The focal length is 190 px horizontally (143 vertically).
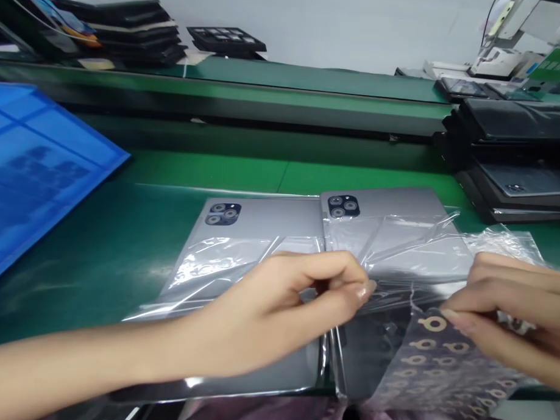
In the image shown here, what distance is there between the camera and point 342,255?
10.7 cm

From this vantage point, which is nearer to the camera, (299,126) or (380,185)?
(380,185)

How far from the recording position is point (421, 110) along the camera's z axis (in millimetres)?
552

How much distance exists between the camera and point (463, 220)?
0.992 feet

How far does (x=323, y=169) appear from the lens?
1.503ft

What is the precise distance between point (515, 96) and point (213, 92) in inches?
45.01

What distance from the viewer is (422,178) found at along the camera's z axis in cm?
38.8

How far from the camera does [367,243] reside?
206 mm

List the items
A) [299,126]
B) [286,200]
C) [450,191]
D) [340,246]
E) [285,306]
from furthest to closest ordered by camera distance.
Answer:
[299,126]
[450,191]
[286,200]
[340,246]
[285,306]

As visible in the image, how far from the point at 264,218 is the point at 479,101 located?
56.8cm

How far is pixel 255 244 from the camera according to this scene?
274mm

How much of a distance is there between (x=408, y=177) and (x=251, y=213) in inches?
14.44

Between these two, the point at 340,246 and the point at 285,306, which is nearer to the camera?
the point at 285,306

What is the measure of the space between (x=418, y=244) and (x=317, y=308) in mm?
168

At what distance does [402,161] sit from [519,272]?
465mm

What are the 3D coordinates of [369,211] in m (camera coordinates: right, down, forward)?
(0.112, 0.003, 0.229)

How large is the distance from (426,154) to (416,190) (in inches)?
13.39

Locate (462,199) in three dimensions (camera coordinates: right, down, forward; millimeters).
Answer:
(399, -33, 328)

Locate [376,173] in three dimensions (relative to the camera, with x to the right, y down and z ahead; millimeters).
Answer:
(226, -121, 424)

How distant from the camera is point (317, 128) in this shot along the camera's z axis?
1.859 feet

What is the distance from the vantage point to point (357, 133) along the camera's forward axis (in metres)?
0.534

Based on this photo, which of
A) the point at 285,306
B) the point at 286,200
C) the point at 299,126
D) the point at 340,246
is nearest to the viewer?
the point at 285,306
